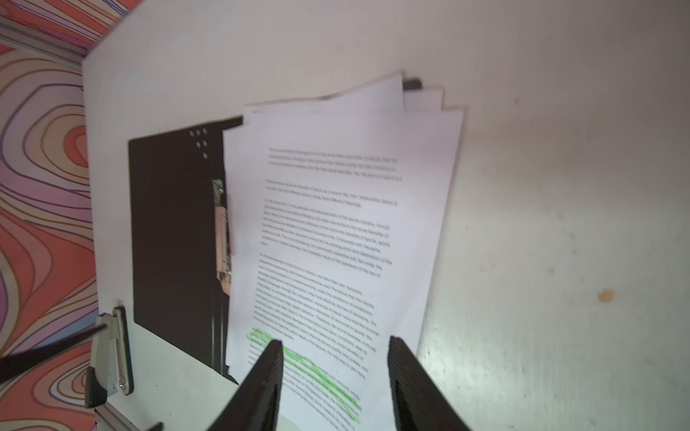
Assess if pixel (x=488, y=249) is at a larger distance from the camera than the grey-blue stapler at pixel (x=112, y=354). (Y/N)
N

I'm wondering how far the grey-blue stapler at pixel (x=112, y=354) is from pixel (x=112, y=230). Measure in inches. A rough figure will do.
9 inches

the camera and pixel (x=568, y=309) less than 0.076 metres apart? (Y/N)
N

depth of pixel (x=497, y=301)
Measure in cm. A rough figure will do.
16 centimetres

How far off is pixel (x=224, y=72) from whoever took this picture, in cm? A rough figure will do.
30 centimetres

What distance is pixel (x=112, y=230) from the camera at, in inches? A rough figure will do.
19 inches

